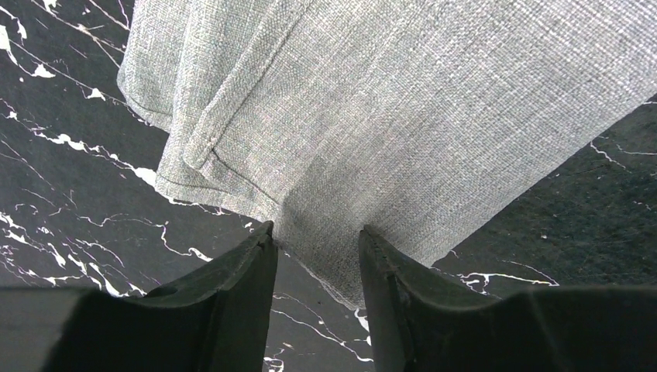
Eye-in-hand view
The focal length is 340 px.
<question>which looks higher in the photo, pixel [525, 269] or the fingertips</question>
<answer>The fingertips</answer>
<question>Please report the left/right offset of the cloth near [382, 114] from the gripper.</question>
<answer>Right 2.4 centimetres</answer>
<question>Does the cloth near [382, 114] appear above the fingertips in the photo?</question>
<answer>Yes</answer>
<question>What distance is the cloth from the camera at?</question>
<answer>Roughly 12.3 centimetres</answer>
